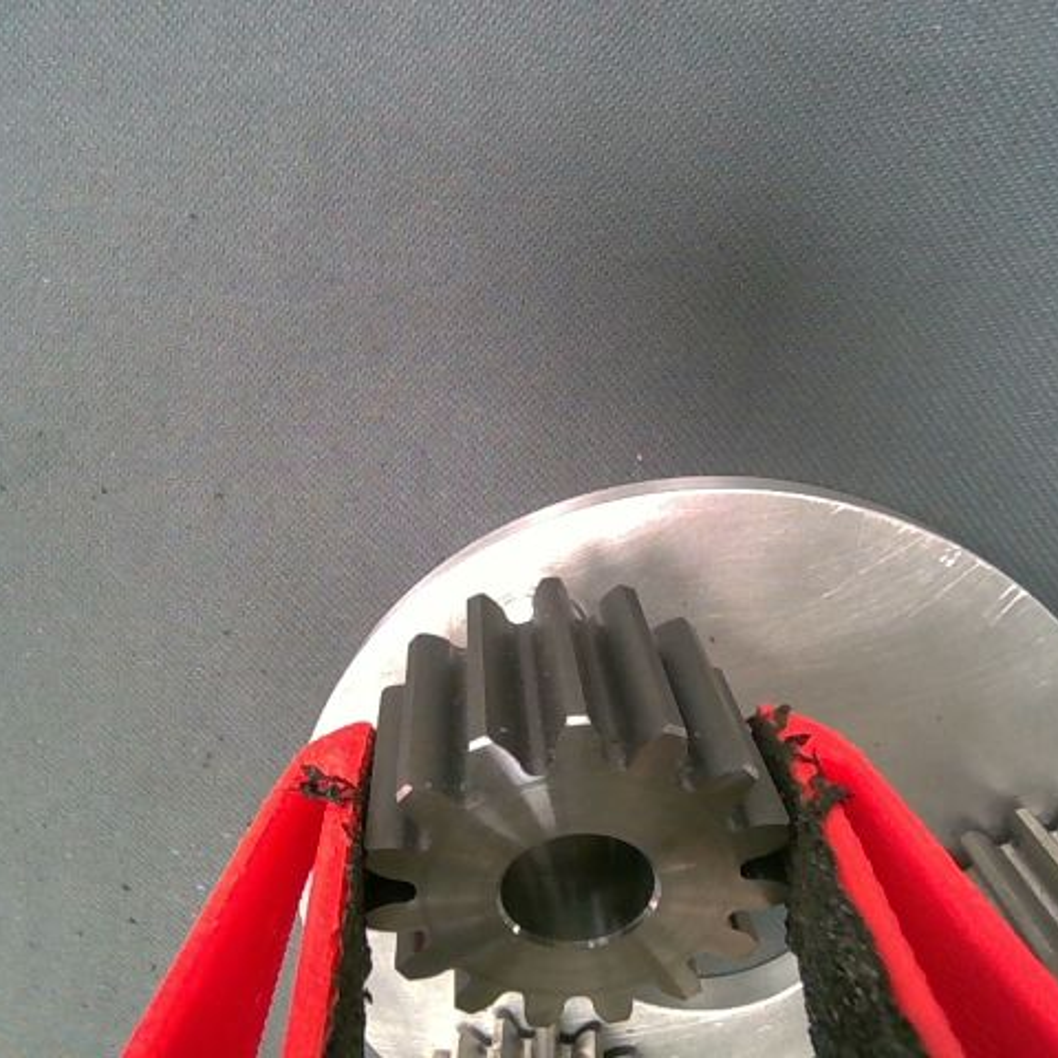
> How far should the jaws open to grab the smaller gear at [563, 827]? Use cm. Leave out the unit.
3.9
> Estimate, in the real 3D scene, the distance from the smaller gear at [563, 827] to the plate at [880, 596]. Use cm. Leave out the unit.
7.1
> Which is closer: the plate at [880, 596], the smaller gear at [563, 827]?
smaller gear
